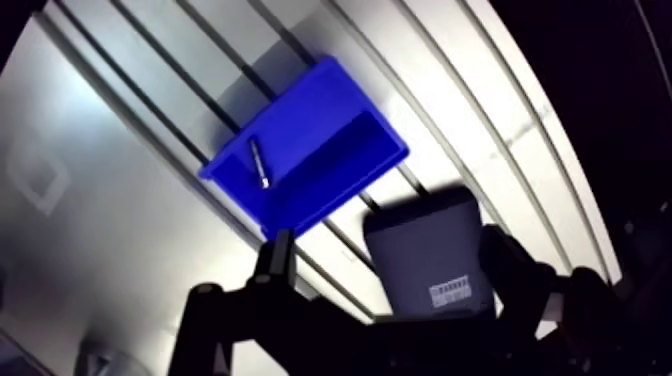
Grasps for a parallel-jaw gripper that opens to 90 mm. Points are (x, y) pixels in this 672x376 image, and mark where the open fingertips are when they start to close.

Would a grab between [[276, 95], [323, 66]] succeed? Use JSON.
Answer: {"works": false, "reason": "too_narrow"}

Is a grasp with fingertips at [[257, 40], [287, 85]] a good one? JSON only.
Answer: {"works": false, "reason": "finger_hits_object"}

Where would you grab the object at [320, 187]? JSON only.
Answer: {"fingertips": [[261, 89], [276, 125]]}

